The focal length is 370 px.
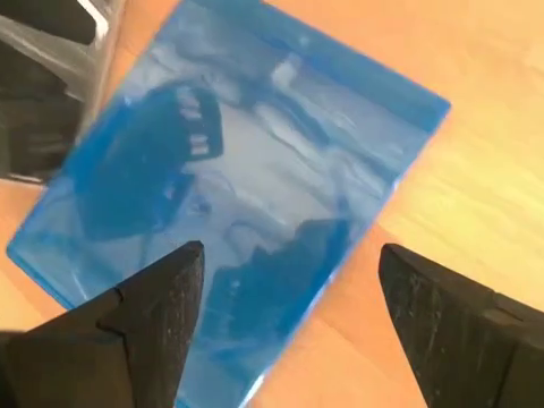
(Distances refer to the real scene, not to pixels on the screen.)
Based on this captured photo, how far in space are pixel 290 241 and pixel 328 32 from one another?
0.352ft

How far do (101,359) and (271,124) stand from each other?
14.5 centimetres

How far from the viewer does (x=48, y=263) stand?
19.2cm

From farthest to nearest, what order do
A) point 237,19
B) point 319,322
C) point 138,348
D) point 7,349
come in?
point 237,19, point 319,322, point 138,348, point 7,349

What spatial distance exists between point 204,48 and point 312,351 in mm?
162

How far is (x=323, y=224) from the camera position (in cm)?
16.6

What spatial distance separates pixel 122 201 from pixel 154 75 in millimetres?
71

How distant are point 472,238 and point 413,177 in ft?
0.114

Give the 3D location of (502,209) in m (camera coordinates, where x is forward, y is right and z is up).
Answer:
(0.154, 0.095, -0.002)

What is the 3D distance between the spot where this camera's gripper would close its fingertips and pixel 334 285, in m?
0.059

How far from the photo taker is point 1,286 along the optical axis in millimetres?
196

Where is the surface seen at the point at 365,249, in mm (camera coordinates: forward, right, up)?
(162, 41, -20)

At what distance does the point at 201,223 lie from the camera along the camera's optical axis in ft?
0.581

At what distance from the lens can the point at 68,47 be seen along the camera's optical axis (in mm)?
202

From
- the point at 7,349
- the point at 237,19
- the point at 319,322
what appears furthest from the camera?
the point at 237,19

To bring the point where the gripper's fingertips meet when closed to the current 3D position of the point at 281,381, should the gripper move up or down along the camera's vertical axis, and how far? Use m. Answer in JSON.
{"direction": "down", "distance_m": 0.058}

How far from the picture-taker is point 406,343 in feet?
0.298

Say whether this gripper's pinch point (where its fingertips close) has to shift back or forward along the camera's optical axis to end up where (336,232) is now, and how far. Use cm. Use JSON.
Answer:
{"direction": "forward", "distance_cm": 5.6}

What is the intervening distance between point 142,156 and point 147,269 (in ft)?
0.406

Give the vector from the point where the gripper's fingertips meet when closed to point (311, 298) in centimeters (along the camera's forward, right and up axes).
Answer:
(5.3, 1.0, -2.3)

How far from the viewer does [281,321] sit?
0.163m

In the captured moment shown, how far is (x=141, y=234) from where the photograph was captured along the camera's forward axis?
0.184 metres

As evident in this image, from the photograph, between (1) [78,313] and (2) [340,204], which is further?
(2) [340,204]

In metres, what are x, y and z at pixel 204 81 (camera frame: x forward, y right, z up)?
(0.192, -0.036, 0.065)

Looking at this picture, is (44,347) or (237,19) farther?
(237,19)

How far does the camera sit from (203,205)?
0.179 metres
